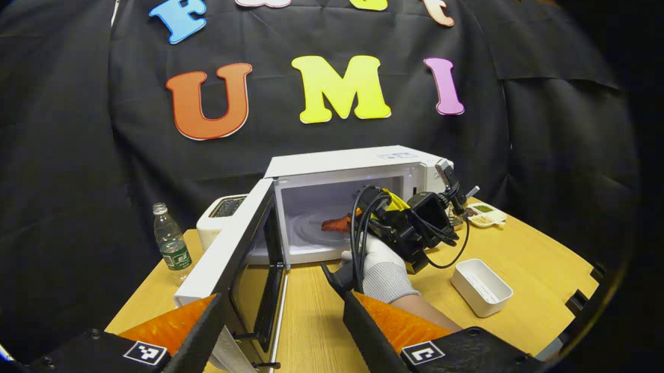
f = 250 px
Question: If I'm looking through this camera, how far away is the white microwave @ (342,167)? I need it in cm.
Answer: Close to 45.6 centimetres.

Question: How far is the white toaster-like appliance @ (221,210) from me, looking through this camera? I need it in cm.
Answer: Estimated at 47.9 centimetres.

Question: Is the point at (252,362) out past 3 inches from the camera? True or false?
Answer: true

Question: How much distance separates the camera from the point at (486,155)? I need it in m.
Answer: It's roughly 0.938 metres from the lens.

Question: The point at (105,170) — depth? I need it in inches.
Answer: 20.1 inches.

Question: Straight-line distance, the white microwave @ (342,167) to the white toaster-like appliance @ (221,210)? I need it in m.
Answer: approx 0.278 metres

